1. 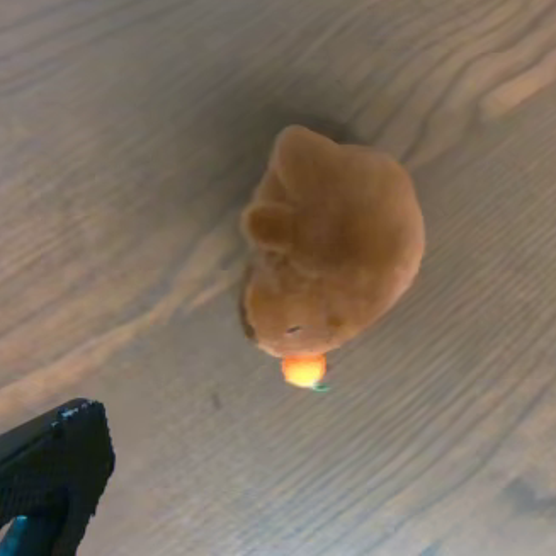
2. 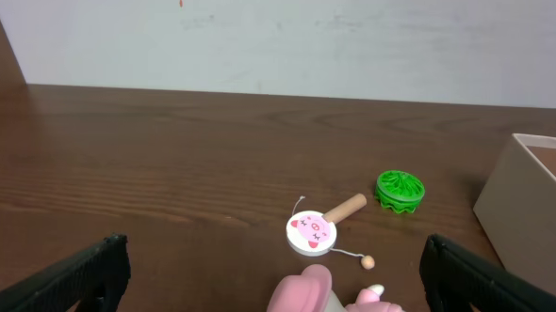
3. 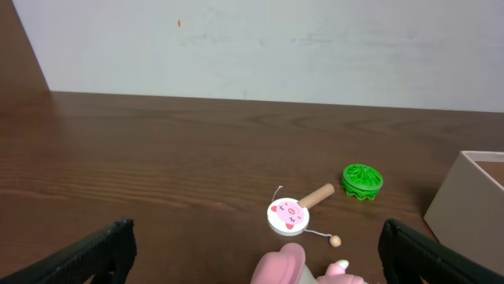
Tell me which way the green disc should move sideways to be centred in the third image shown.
left
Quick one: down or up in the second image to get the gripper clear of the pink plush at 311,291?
up
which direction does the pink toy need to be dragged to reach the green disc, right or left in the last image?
right
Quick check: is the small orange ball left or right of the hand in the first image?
left
